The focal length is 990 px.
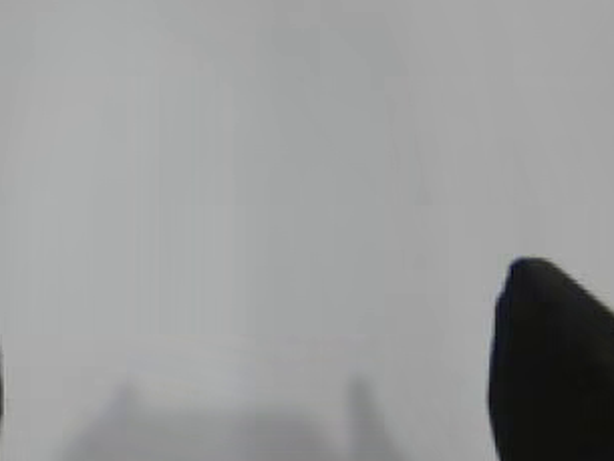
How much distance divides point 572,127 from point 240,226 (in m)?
0.119

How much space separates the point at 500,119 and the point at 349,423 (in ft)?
0.398

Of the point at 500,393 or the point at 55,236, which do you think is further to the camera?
the point at 55,236

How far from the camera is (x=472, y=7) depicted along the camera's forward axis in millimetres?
370

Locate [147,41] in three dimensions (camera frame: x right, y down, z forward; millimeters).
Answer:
(-59, -70, 359)

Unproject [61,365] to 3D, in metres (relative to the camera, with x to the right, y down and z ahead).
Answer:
(-0.073, 0.040, 0.295)

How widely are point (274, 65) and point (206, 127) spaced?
3.7cm

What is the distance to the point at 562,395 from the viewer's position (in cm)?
10.2

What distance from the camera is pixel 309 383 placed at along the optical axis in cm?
29.4

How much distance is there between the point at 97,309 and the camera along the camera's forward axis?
30.4 cm

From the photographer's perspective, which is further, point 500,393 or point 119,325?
point 119,325

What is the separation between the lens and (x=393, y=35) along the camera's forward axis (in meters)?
0.363

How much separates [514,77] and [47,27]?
17.3 centimetres

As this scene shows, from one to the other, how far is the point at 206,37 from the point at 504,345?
0.263 metres

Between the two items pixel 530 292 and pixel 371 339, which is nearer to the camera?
pixel 530 292

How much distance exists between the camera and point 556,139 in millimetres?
339

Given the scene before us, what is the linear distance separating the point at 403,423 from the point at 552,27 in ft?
0.535

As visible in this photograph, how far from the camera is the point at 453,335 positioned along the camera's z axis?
0.994 feet

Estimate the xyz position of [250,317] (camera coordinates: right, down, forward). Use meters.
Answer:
(-0.017, 0.026, 0.304)

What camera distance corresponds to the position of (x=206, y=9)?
368 millimetres

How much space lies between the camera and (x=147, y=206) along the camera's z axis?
0.323 metres
